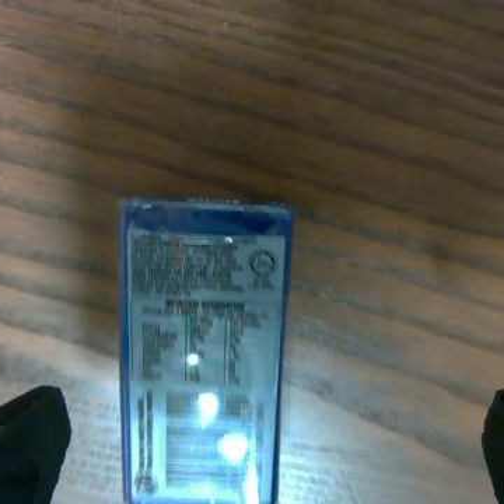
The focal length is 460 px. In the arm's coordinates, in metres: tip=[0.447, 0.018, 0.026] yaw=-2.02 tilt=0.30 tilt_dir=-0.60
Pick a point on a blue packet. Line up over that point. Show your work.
Blue packet: at (205, 268)
Spot straight below the gripper: (265, 387)
Error right in the picture ≈ -0.014 m
Error up in the picture ≈ 0.029 m
Picture right, in the arm's axes = (cos(yaw), sin(yaw)) = (cos(-2.02), sin(-2.02)) = (-0.434, -0.901)
Picture up, in the arm's axes = (-sin(yaw), cos(yaw)) = (0.901, -0.434)
Move = error right · picture right + error up · picture up = -0.014 · (-0.434, -0.901) + 0.029 · (0.901, -0.434) = (0.032, 0.000) m
Goal = tip + move = (0.447, 0.018) + (0.032, 0.000) = (0.479, 0.018) m
Length of the move = √(0.032² + 0.000²) = 0.032 m
Lined up to begin with (within 0.02 m)? 0.032 ≥ 0.02, so no
